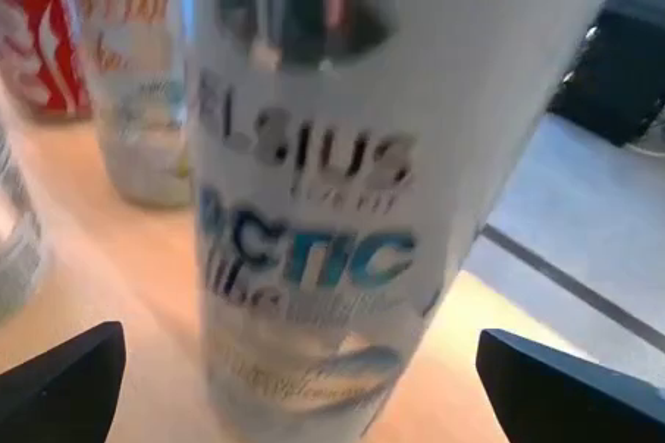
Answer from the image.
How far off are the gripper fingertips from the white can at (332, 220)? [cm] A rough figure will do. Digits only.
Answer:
4
